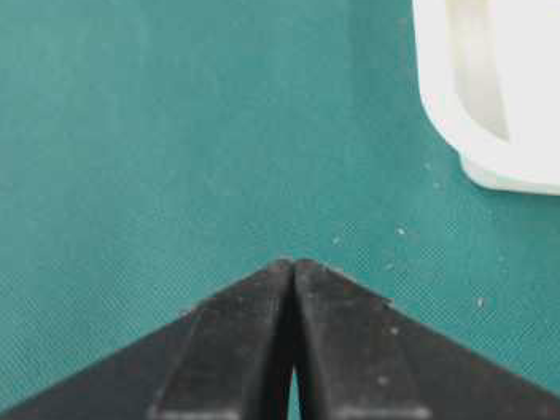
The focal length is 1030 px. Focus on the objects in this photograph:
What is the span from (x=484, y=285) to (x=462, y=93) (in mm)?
73

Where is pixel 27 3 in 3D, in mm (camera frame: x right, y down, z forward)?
(-86, -70, 358)

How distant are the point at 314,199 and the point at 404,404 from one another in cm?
23.2

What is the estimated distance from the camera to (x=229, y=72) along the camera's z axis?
0.35 meters

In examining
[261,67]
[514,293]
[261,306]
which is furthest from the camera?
[261,67]

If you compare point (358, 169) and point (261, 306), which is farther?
point (358, 169)

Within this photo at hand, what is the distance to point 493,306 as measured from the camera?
303 millimetres

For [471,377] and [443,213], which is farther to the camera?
[443,213]

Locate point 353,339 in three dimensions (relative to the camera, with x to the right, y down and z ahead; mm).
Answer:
(8, 14, 108)

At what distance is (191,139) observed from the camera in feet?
1.08

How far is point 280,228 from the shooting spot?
313 millimetres

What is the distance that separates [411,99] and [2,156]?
0.13 meters

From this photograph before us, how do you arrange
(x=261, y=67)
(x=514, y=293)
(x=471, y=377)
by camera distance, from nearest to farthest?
(x=471, y=377)
(x=514, y=293)
(x=261, y=67)

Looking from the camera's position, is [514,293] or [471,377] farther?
[514,293]

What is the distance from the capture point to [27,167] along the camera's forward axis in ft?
1.04

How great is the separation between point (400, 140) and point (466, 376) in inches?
9.60

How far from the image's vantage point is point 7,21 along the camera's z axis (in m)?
0.35

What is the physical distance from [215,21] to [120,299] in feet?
0.38

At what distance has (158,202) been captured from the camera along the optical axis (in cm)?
31.4

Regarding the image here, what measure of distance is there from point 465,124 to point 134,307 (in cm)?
10.8

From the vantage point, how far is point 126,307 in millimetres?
292

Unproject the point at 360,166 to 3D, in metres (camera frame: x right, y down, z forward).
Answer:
(0.026, -0.014, 0.329)

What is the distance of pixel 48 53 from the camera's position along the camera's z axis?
346 mm
